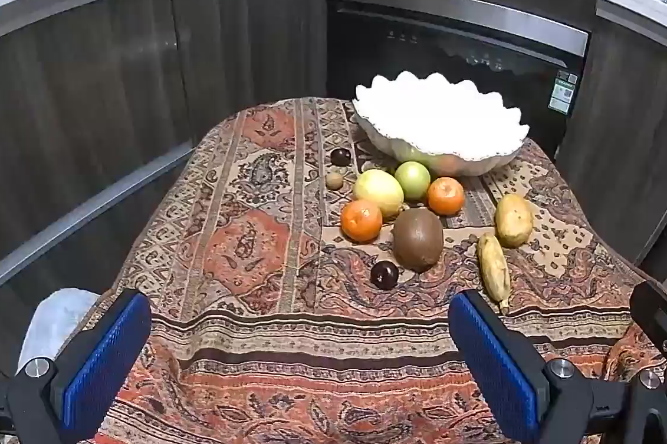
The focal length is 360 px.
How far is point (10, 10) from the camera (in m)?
0.32
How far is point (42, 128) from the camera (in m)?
0.43
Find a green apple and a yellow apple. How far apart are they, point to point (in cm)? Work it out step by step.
Green apple: at (413, 179), depth: about 43.9 cm
Yellow apple: at (379, 192), depth: about 41.0 cm
Offset across the image: about 5.4 cm
Depth offset = 43.9 - 41.0 = 2.9 cm
Straight-line distance = sqrt(offset across the image^2 + depth offset^2) = sqrt(5.4^2 + 2.9^2) = 6.1 cm
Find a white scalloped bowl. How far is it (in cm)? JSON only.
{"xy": [440, 119], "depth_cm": 60.3}
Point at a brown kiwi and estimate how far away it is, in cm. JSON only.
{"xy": [417, 239], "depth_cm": 34.8}
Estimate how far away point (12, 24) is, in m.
0.33
